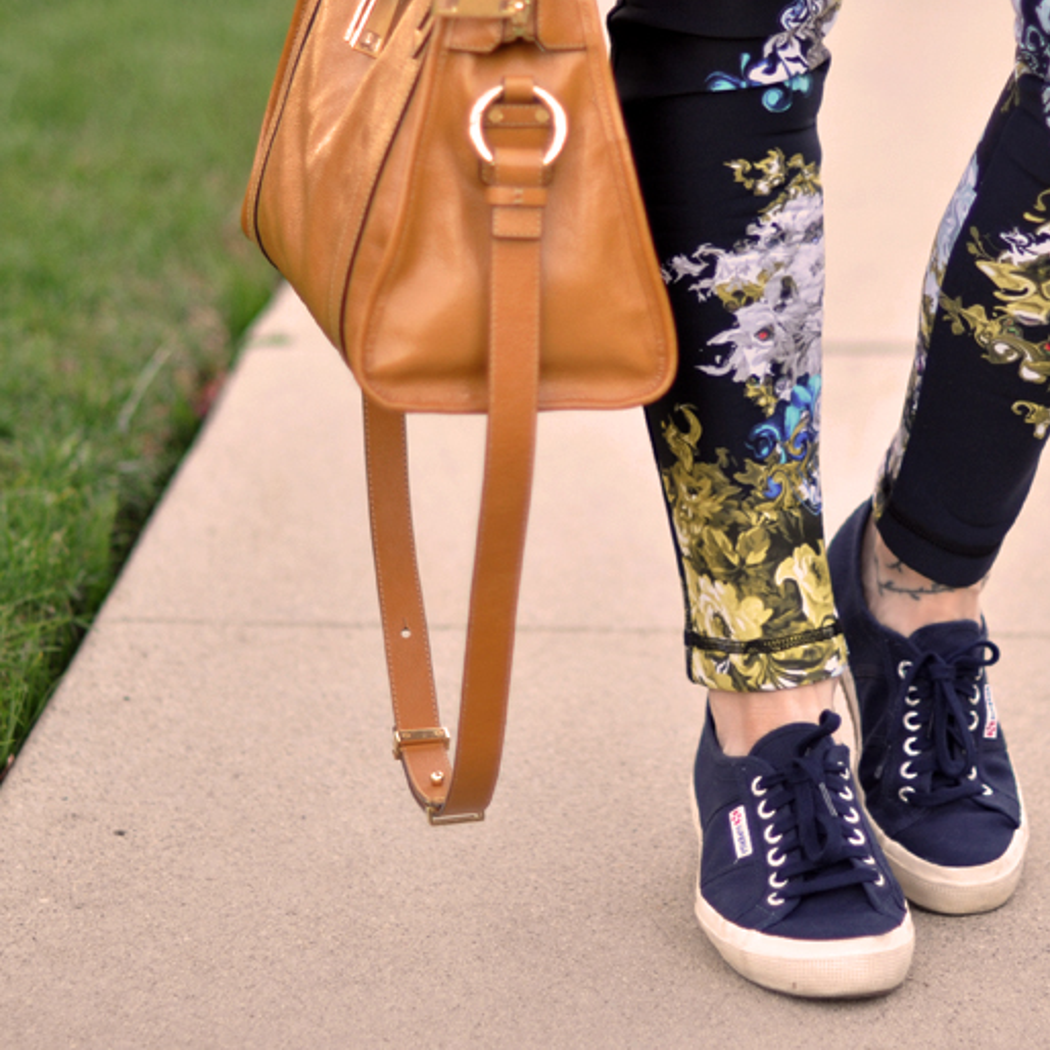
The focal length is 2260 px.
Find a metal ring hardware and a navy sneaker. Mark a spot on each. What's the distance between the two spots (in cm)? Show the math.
Metal ring hardware: pixel (495, 97), depth ≈ 110.7 cm
Navy sneaker: pixel (932, 748), depth ≈ 136.3 cm
Difference in the image plane ≈ 43.0 cm
Depth difference = 136.3 − 110.7 = 25.6 cm
Total distance = √(difference in the image plane² + depth difference²) = √(43.0² + 25.6²) = 50.0 cm
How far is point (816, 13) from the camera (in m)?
1.255
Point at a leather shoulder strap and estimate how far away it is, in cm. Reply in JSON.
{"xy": [493, 528], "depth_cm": 114.2}
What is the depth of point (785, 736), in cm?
130.9
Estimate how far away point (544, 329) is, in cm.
113.1
